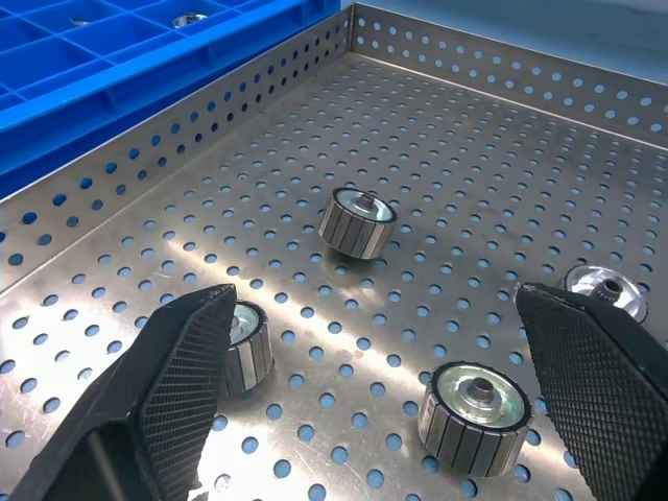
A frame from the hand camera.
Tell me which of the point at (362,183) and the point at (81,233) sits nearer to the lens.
the point at (81,233)
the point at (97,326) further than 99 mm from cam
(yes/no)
yes
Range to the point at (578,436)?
approx. 76 mm
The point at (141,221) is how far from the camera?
approx. 246 mm
